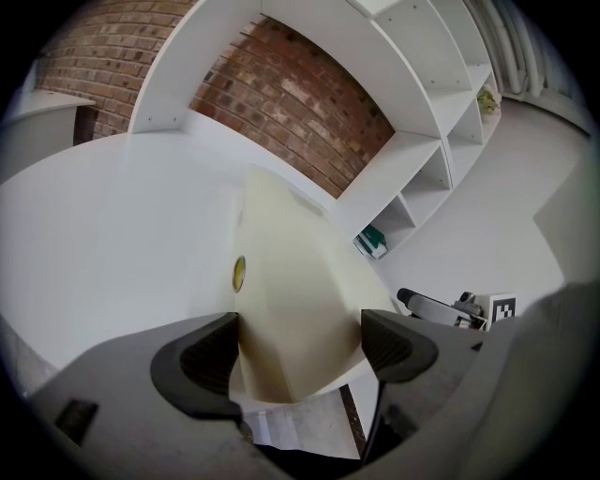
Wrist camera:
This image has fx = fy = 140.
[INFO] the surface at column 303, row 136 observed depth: 51.0 centimeters.
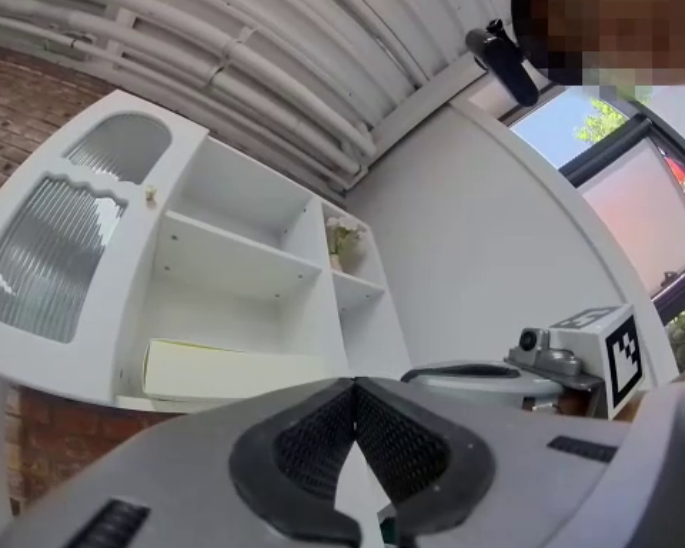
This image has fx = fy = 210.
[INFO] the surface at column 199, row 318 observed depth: 51.3 centimeters.
